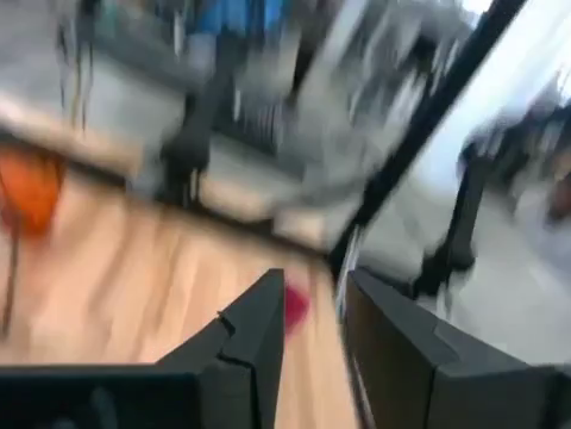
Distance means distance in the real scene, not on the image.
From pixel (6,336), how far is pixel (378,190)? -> 0.636 m
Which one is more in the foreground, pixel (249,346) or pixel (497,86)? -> pixel (249,346)
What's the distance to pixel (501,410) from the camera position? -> 0.043 m
